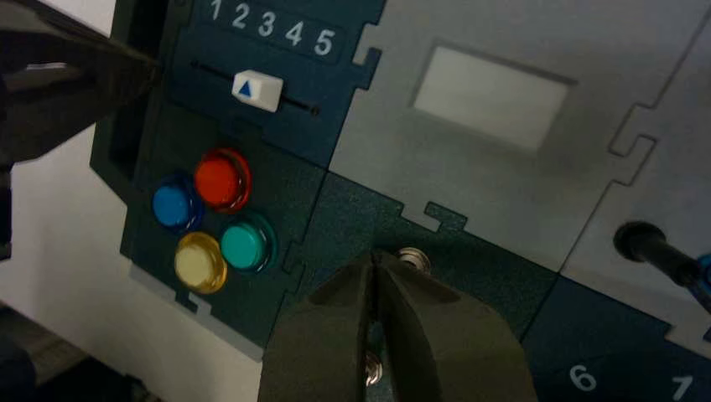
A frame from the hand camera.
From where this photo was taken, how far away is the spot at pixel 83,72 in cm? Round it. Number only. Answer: 16
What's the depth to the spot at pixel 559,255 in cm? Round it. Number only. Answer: 13
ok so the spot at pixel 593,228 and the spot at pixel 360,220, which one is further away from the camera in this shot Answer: spot at pixel 360,220
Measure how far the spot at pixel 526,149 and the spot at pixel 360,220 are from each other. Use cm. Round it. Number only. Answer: 7
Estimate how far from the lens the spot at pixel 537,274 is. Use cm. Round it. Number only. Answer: 13
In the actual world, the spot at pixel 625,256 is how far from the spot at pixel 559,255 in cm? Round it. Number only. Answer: 2
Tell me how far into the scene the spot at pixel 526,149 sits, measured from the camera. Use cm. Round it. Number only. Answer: 13
